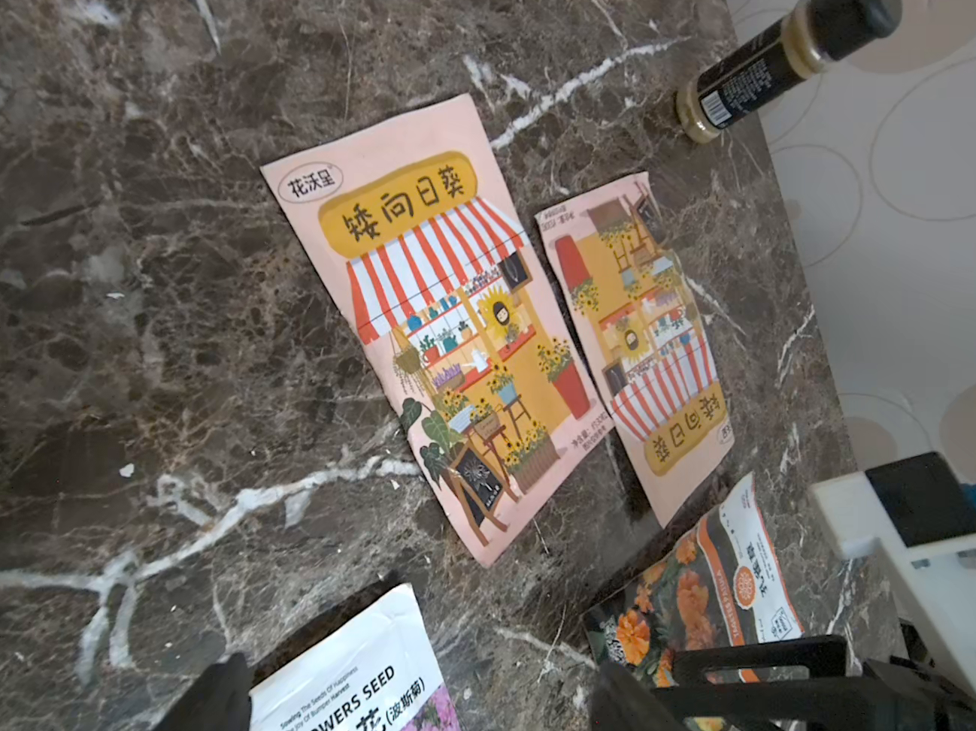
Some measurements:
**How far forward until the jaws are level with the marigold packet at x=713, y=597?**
16.1 cm

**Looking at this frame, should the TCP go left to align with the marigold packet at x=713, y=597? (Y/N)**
N

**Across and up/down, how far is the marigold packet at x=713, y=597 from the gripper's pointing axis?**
18.3 cm to the right, then 14.8 cm down

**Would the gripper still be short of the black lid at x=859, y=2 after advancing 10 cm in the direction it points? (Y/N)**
Y

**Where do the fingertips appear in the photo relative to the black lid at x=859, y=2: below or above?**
below

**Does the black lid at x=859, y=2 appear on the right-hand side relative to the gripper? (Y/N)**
Y

